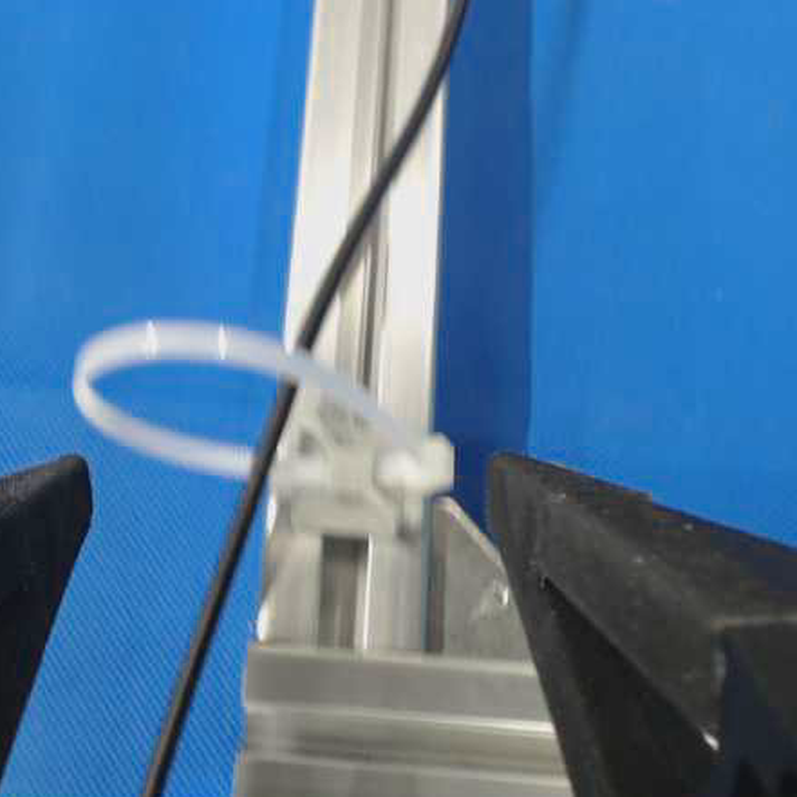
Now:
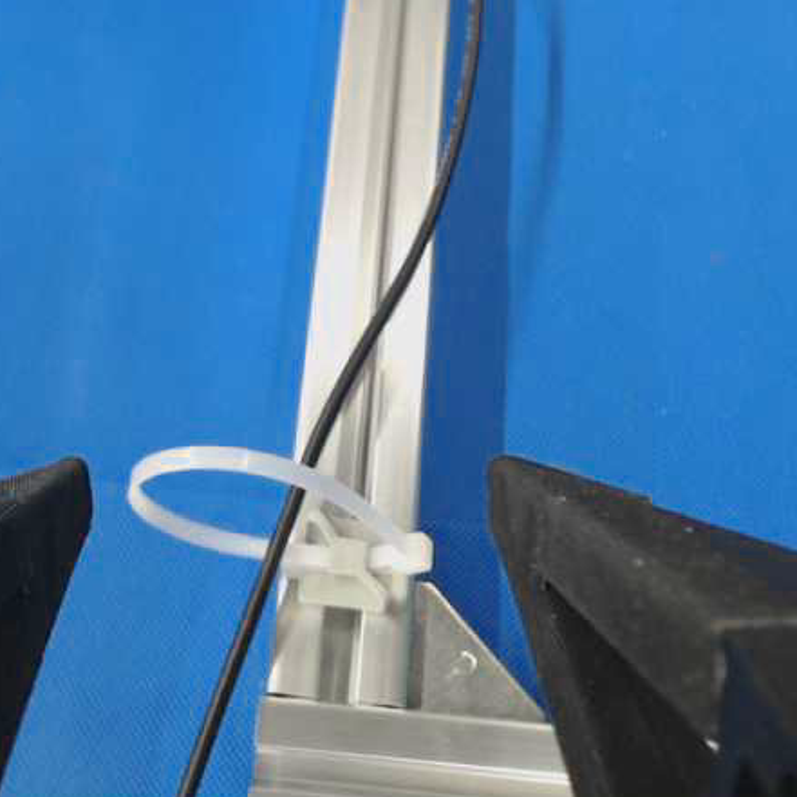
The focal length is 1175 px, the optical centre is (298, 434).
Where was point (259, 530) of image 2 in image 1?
[241, 435]
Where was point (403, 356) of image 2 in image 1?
[412, 225]
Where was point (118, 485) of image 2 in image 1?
[73, 391]
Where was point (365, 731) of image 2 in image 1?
[376, 684]
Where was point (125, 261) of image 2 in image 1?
[77, 126]
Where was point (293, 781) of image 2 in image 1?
[289, 746]
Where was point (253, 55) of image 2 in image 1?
out of view
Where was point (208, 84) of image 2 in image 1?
out of view
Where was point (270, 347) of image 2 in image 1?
[251, 224]
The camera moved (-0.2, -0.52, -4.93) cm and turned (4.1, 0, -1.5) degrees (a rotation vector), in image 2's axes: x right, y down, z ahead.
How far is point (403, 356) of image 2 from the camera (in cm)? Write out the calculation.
Match in image 1: (412, 225)
Lens distortion: small
With the camera's turn undone = (412, 225) rotated by (-4.1, 0, 1.5) degrees = (415, 314)
Parallax in y = 314 - 356 = -42 px
Pixels from centre = 314 - 434 = -120 px
Depth = (focal length * move down - pixels from centre * move ahead) / parallax = (1175 * (-0.52) - (-120) * (-4.93)) / (-42) = (-611 - 591.6) / (-42) = -1202.6 / (-42) = 28.6 cm
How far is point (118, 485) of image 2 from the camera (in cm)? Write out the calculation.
Match in image 1: (73, 391)
Lens distortion: small
With the camera's turn undone = (73, 391) rotated by (-4.1, 0, 1.5) degrees = (73, 469)
Parallax in x = 73 - 118 = -45 px
Pixels from centre = 73 - 298 = -225 px
Depth = (focal length * move right - pixels from centre * move ahead) / parallax = (1175 * (-0.2) - (-225) * (-4.93)) / (-45) = (-235 - 1109.25) / (-45) = -1344.25 / (-45) = 29.9 cm
